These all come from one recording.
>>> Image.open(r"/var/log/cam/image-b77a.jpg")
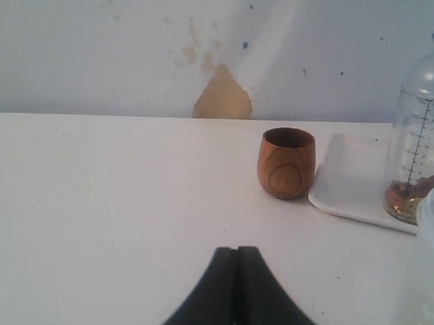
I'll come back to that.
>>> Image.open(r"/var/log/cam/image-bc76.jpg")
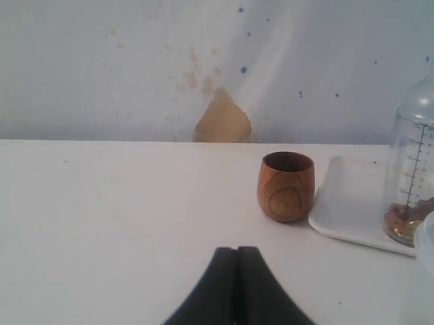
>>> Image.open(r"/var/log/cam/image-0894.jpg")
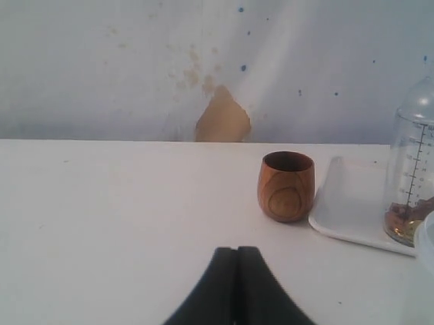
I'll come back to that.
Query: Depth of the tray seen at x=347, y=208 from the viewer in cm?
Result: 45
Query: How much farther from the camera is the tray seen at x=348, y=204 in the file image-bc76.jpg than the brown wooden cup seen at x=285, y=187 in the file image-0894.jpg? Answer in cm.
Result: 6
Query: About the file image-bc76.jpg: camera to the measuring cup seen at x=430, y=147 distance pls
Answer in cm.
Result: 34
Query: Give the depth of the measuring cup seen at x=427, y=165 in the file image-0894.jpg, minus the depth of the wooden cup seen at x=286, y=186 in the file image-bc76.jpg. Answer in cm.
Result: -5
